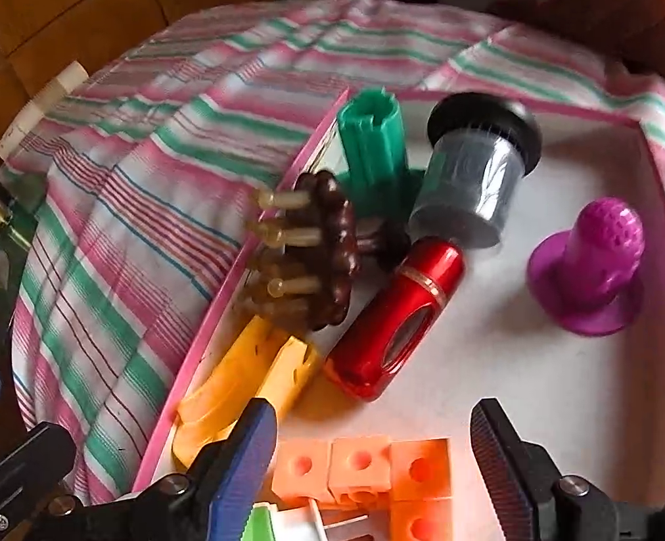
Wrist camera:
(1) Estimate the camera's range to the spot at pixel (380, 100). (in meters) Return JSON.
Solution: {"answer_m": 0.180}
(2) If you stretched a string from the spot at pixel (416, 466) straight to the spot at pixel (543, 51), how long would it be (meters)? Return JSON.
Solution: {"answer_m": 0.357}
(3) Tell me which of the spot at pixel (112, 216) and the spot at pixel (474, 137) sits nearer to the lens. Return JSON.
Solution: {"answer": "spot at pixel (474, 137)"}
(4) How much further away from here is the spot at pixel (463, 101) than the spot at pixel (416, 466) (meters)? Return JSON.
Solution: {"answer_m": 0.054}
